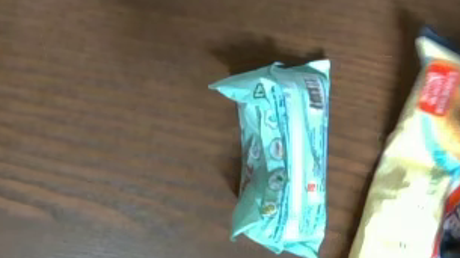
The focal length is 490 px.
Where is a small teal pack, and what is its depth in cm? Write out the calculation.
Position in the image: (279, 94)
Edge pixels: (269, 67), (269, 248)
Size in the image = 248 − 67 = 181 px
Real size ≈ 10.6 cm
Distance from the camera = focal length × real size ÷ size in the image = 490 × 10.6 ÷ 181 = 28.7 cm
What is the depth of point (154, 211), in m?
0.315
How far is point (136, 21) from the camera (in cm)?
32.2
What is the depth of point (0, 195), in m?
0.310
